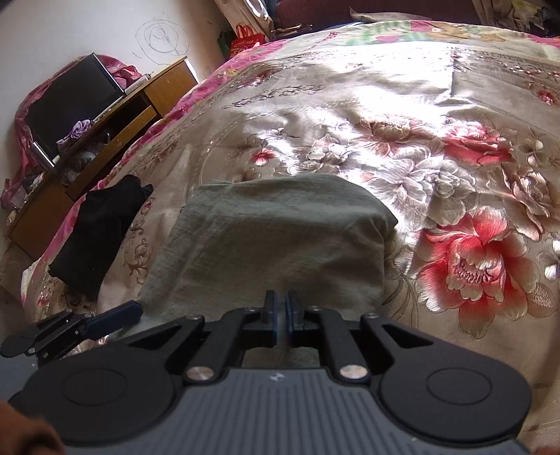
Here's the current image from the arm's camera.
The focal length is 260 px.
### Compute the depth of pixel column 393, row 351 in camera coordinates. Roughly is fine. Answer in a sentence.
I'd say 6 centimeters.

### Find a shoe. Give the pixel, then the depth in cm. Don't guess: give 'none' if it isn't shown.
none

